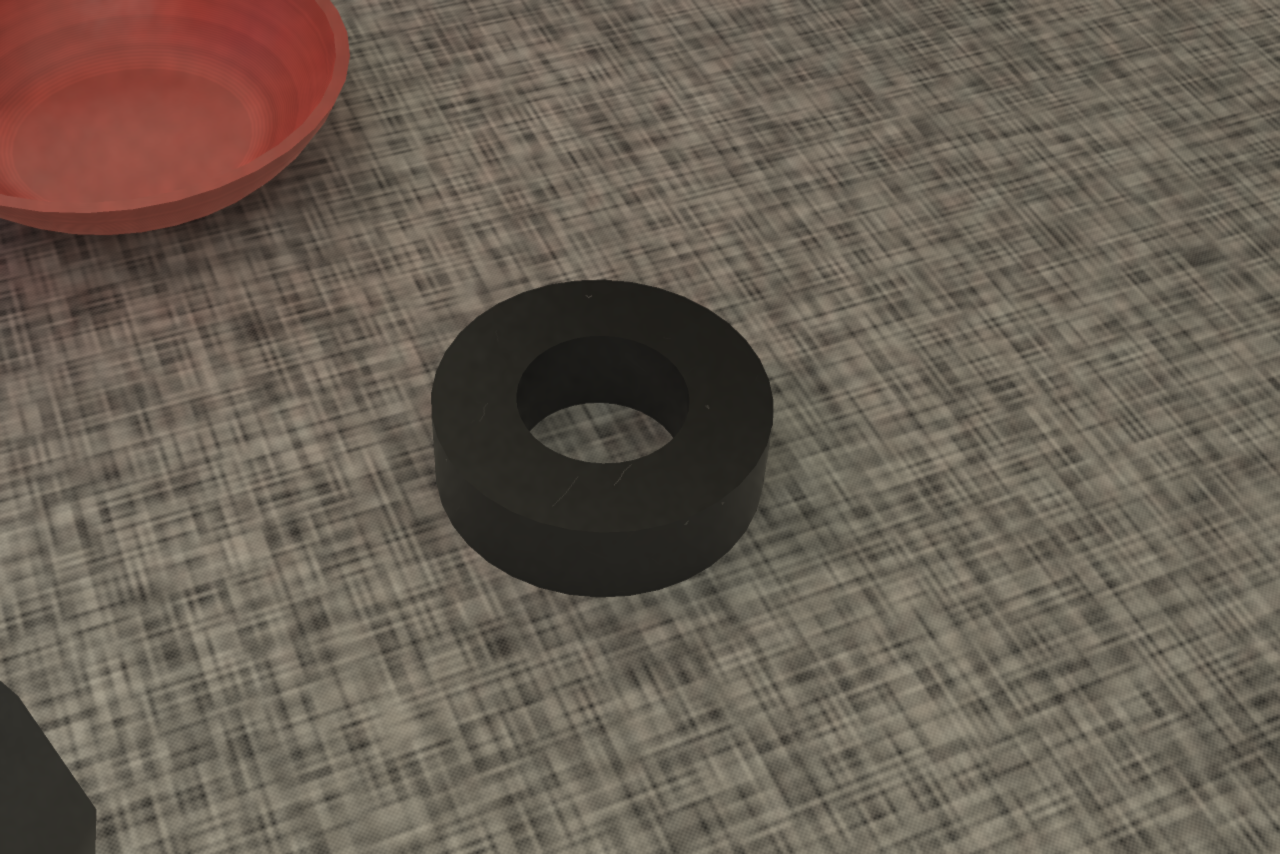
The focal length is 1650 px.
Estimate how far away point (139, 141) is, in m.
0.371
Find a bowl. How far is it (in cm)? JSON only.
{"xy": [157, 105], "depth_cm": 38.0}
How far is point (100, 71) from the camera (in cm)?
38.7
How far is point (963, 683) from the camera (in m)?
0.290
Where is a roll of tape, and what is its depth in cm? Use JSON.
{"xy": [591, 505], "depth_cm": 28.8}
